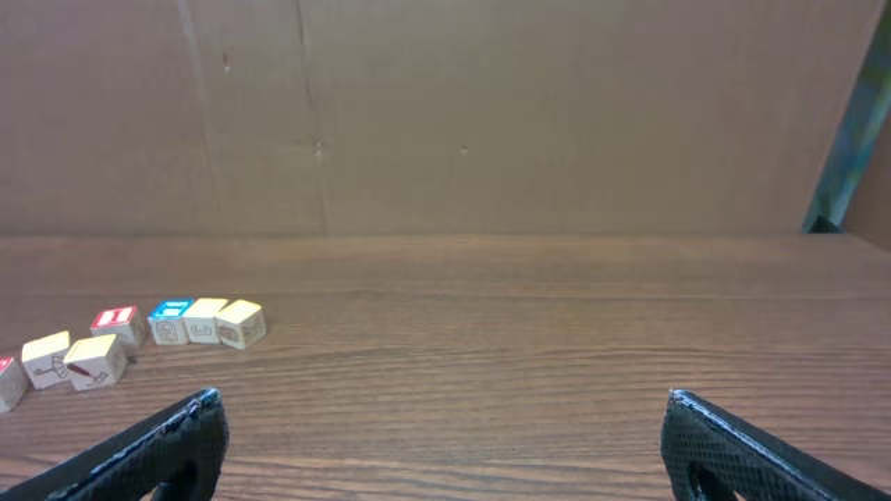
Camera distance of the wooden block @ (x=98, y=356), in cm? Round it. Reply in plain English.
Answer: From the lens, the wooden block @ (x=98, y=356) is about 35cm away.
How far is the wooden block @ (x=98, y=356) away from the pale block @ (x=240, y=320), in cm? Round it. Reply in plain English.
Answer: From the wooden block @ (x=98, y=356) to the pale block @ (x=240, y=320) it is 11cm.
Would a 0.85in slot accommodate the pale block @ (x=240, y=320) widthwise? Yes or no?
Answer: no
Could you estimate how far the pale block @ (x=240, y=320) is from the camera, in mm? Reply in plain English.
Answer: From the lens, the pale block @ (x=240, y=320) is about 397mm away.
